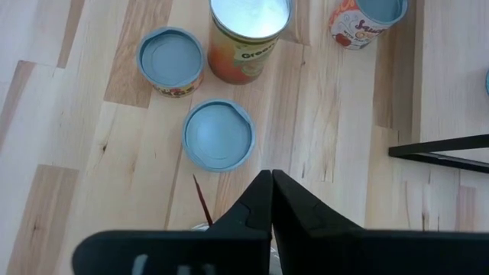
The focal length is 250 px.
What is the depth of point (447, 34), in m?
0.294
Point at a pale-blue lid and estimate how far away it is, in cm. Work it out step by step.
Position in the image: (218, 135)
Edge pixels: (182, 135), (254, 135)
Span in pixels = 254 - 182 = 72 px
Real span ≈ 6.4 cm
Depth = focal length × real span / span in pixels = 250 × 6.4 / 72 = 22.2 cm
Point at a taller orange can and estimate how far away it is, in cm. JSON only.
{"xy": [250, 34], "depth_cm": 19.3}
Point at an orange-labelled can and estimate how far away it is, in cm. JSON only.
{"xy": [364, 19], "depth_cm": 26.8}
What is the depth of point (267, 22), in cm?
19.8
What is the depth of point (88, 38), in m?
0.269
